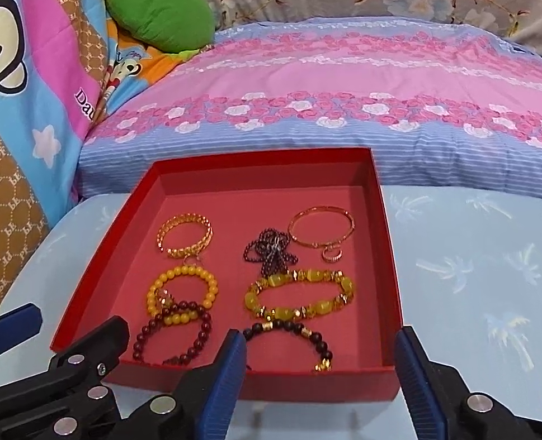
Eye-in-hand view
**depth from camera for the pale blue table at pixel (514, 324)**
roughly 208 mm

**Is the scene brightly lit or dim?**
Brightly lit

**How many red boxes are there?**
One

**If I'm looking through this camera, how far away is the point at (192, 347)?**
roughly 237 mm

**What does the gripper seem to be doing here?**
Handling or sorting jewelry in a box

**How far does the point at (240, 51) lie from the point of view of this shot?**
roughly 801 mm

